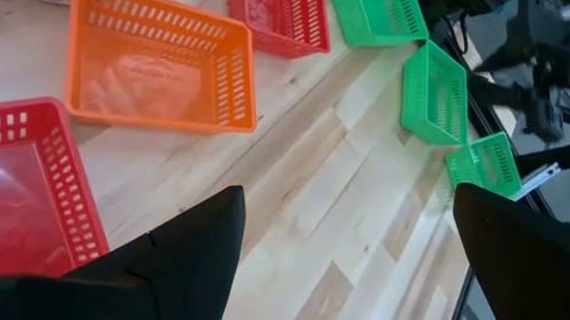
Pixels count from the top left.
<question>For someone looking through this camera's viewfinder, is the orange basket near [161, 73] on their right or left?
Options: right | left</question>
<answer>left</answer>
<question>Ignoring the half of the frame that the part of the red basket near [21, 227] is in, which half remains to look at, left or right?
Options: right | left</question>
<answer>right</answer>
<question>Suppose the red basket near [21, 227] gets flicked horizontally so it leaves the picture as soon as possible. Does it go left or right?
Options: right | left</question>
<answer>left</answer>
